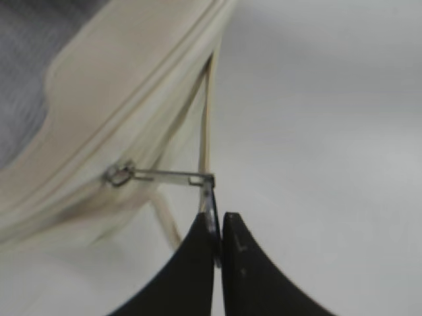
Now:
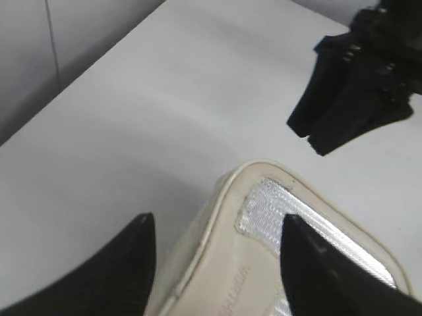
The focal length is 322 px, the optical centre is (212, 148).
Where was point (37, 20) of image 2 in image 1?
out of view
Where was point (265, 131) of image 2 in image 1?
out of view
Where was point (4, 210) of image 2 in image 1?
out of view
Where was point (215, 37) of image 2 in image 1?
out of view
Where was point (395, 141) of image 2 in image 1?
out of view
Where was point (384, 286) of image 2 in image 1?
on the gripper
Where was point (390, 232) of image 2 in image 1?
[401, 16]
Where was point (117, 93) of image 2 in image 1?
out of view
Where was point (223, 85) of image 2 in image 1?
out of view
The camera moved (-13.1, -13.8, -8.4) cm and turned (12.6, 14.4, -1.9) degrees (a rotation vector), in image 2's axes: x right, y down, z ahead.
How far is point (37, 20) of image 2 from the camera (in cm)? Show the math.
In image 1: out of view, so can't triangulate
Estimated depth ≈ 36.7 cm
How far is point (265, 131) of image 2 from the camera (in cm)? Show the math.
In image 1: out of view, so can't triangulate
Estimated depth ≈ 40.3 cm
